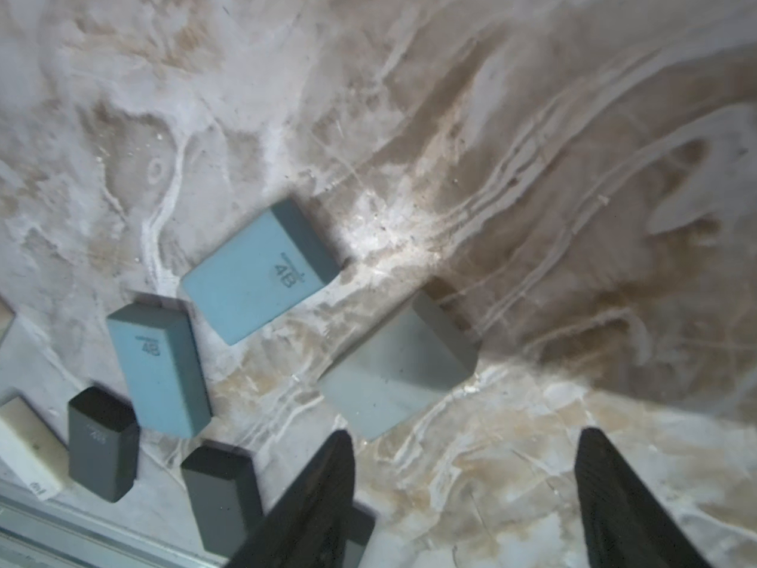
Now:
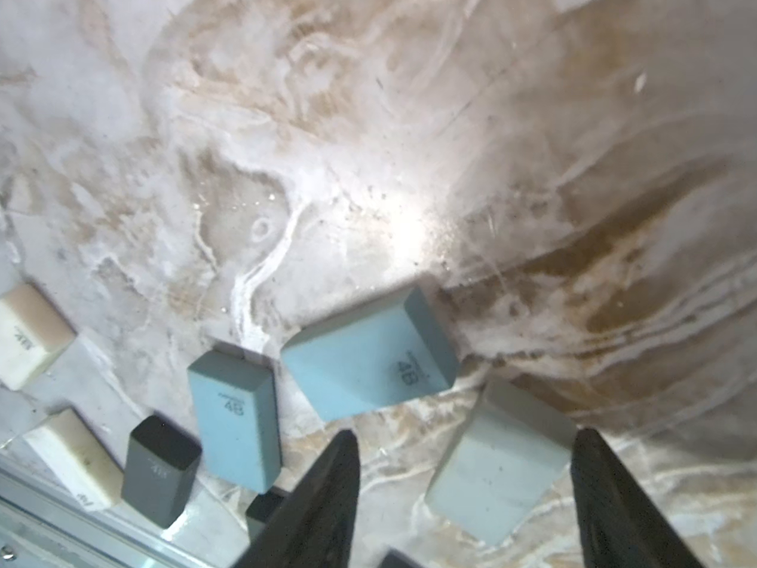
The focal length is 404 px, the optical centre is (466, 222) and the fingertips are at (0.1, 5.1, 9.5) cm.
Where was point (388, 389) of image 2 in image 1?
[273, 296]
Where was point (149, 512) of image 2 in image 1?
[98, 488]
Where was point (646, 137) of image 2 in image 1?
[440, 18]
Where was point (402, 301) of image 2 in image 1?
[272, 206]
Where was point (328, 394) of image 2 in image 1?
[228, 316]
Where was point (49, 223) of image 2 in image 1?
out of view
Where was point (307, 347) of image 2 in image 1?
[200, 269]
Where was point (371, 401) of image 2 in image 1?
[264, 313]
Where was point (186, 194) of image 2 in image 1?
[89, 149]
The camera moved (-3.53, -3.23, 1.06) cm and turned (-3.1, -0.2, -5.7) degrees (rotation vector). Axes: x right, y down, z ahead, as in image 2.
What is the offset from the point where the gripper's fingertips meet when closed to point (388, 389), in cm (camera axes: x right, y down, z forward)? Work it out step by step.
In image 1: (273, 296)
Lens distortion: small
With the camera's turn undone = (273, 296) rotated by (3.1, 0.2, 5.7) degrees = (271, 254)
Parallax in y = 254 − 389 = -135 px
Pixels from centre = 254 − 222 = 32 px
Depth = (focal length × move down − pixels from centre × move ahead) / parallax = (404 × (-3.23) − 32 × 1.06) / (-135) = (-1304.92 − 33.92) / (-135) = -1338.84 / (-135) = 9.9 cm
Right of the camera ≈ -1.9 cm
Down from the camera ≈ 3.8 cm
From the fingertips = (right, down, depth) − fingertips = (-1.9, 3.8, 9.9) − (0.1, 5.1, 9.5) = (-2.0, -1.3, 0.4) cm
Between the fingers? maybe
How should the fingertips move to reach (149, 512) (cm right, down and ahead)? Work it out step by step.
In image 1: (98, 488)
Lens distortion: small
With the camera's turn undone = (98, 488) rotated by (3.1, 0.2, 5.7) degrees = (89, 421)
Parallax in y = 421 − 512 = -91 px
Pixels from centre = 421 − 222 = 199 px
Depth = (focal length × move down − pixels from centre × move ahead) / parallax = (404 × (-3.23) − 199 × 1.06) / (-91) = (-1304.92 − 210.94) / (-91) = -1515.86 / (-91) = 16.7 cm
Right of the camera ≈ -13.2 cm
Down from the camera ≈ 11.3 cm
From the fingertips = (right, down, depth) − fingertips = (-13.2, 11.3, 16.7) − (0.1, 5.1, 9.5) = (-13.3, 6.2, 7.2) cm
Between the fingers? no
